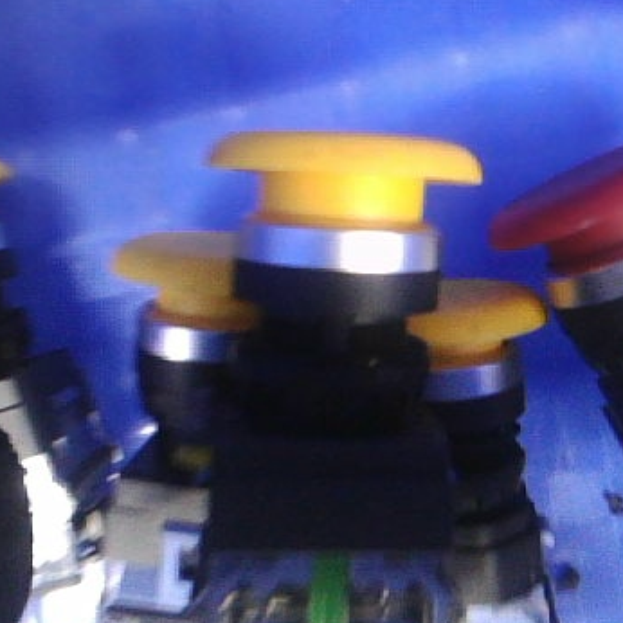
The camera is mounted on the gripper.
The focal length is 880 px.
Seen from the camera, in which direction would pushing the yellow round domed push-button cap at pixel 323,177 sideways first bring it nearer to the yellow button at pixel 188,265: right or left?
left

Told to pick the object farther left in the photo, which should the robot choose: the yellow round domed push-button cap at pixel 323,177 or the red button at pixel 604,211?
the yellow round domed push-button cap

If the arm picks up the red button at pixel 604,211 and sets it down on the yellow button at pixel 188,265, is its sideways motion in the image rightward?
no

